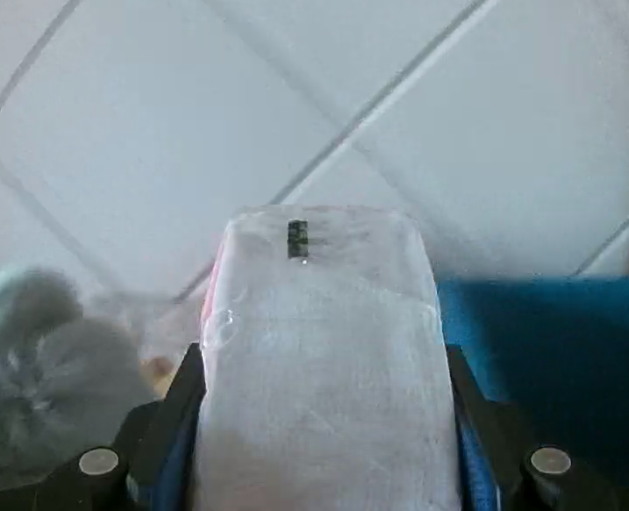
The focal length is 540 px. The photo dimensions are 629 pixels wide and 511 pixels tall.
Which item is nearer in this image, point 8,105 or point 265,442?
point 265,442

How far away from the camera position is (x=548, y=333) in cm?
58.7

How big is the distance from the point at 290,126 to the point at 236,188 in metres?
0.117

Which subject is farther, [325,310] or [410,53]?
[410,53]

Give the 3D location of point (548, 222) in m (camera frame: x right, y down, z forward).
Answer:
(0.356, -0.046, 0.770)

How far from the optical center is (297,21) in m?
0.676

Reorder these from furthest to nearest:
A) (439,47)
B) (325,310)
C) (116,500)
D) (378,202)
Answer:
1. (378,202)
2. (439,47)
3. (325,310)
4. (116,500)

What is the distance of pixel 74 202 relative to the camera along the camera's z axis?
0.765 metres

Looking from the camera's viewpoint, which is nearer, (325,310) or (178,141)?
(325,310)

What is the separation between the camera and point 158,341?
83.8 centimetres

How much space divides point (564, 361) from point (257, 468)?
60.0 centimetres

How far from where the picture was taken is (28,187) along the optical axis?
0.756 m

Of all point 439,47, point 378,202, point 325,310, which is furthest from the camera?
point 378,202

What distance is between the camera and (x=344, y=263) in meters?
0.110

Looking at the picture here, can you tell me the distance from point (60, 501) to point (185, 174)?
71.5cm

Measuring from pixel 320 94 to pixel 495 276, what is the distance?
0.379m

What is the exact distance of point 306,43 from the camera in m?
0.687

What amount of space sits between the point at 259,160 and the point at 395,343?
66.7 cm

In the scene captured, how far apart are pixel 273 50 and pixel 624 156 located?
55.2 cm

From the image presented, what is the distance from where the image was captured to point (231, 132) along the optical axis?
730 mm

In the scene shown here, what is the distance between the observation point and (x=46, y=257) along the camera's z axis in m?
0.796

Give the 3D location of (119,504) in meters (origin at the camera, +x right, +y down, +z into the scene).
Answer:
(-0.031, 0.040, 0.075)

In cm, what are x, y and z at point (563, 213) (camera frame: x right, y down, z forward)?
(38.0, -5.9, 76.5)
